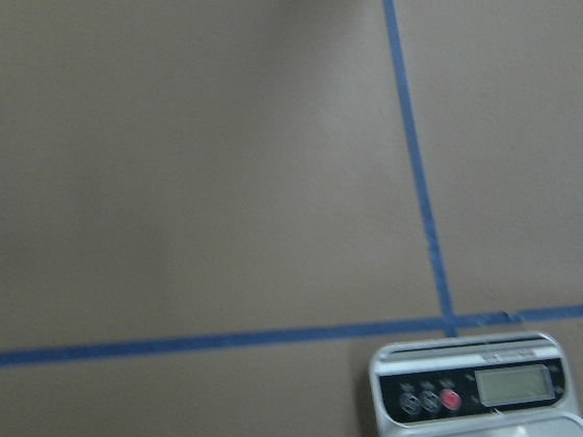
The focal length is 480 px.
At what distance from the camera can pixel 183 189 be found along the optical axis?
365 mm

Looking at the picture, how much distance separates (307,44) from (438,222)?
0.611ft

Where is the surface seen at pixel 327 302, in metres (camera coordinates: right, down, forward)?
(0.027, 0.063, 0.359)

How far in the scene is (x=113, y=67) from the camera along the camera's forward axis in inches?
15.06

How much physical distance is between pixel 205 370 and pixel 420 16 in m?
0.354

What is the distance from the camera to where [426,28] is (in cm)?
43.7

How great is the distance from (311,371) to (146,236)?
15.4 centimetres

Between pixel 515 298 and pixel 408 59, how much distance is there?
21.9 centimetres

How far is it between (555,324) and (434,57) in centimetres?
24.5

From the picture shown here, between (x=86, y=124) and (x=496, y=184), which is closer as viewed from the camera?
(x=86, y=124)

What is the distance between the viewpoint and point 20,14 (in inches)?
15.04

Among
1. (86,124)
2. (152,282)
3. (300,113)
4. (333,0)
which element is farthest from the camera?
(333,0)

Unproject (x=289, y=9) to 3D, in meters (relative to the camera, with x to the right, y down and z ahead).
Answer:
(-0.002, -0.181, 0.421)

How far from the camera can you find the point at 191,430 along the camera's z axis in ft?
1.054

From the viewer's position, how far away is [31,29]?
14.96 inches

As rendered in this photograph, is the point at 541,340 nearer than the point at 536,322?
Yes

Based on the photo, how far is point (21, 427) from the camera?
1.007ft

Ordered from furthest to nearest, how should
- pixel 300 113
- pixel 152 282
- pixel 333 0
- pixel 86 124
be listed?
1. pixel 333 0
2. pixel 300 113
3. pixel 86 124
4. pixel 152 282

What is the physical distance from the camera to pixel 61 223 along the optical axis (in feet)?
1.130

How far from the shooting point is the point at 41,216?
0.344m

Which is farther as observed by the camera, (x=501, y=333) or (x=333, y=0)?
(x=333, y=0)

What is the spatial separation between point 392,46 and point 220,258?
0.240 metres

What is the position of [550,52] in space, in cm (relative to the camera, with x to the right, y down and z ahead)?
(23.9, -15.4, 45.2)
